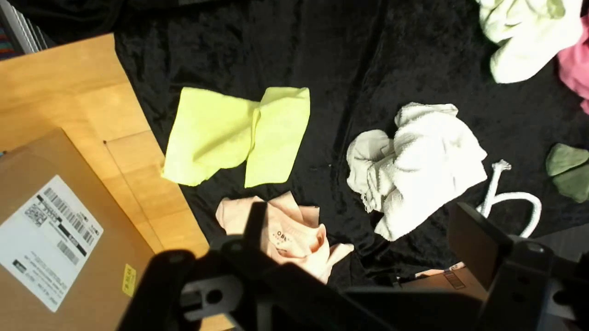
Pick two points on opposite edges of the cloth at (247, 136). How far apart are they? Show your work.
Real span ≈ 20.4 cm
Endpoints: (170, 134), (301, 138)
Apparent span = √((301 - 170)² + (138 - 134)²) = 131 px
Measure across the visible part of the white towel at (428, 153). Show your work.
Real span ≈ 20.8 cm
Endpoints: (362, 197), (468, 128)
Apparent span = √((468 - 362)² + (197 - 128)²) = 126 px
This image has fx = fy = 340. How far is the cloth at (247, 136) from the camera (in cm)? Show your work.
Distance = focal length × real span / apparent span = 340 × 20.4 / 131 = 52.9 cm
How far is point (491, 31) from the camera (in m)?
0.503
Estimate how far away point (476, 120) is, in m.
0.603
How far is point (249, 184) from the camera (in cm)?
54.2
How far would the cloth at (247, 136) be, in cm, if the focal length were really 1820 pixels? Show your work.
Distance = focal length × real span / apparent span = 1820 × 20.4 / 131 = 283.4 cm
